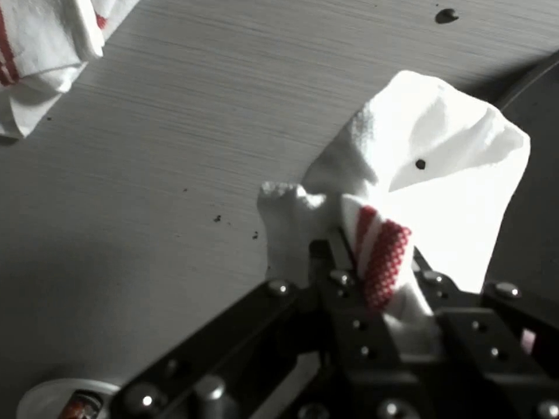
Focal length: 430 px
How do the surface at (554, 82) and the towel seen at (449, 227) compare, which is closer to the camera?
Closer: the towel seen at (449, 227)
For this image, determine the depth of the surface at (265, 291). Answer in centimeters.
Roughly 11.8 centimeters.
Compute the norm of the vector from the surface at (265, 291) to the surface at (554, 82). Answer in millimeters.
Somewhere around 297 millimeters.
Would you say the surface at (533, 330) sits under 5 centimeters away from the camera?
no
